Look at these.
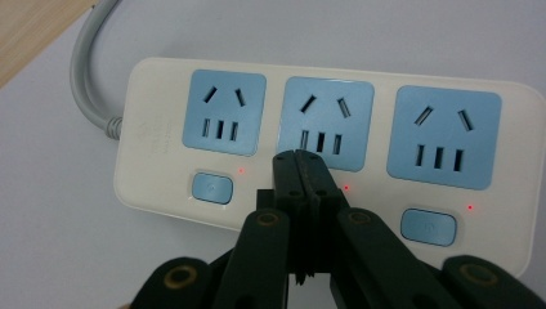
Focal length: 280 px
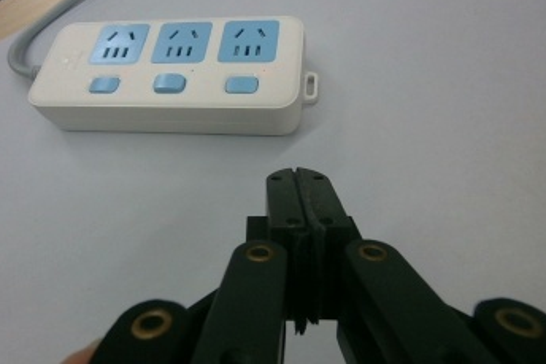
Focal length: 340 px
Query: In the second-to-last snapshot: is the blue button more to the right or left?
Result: right
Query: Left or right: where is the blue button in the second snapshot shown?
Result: left
